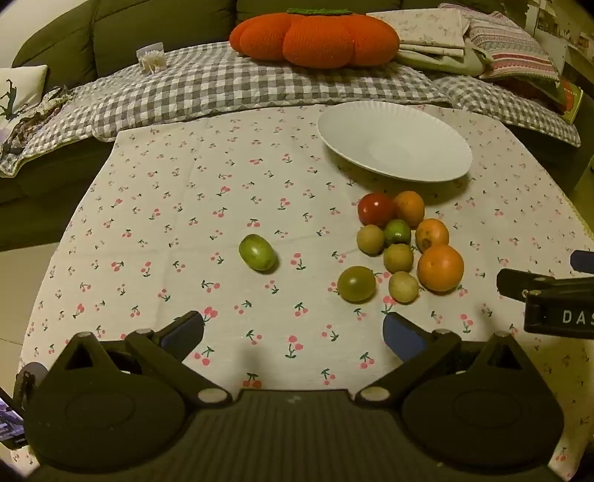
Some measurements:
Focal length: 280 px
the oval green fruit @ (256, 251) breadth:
4 cm
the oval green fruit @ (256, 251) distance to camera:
23 cm
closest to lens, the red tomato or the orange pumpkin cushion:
the red tomato
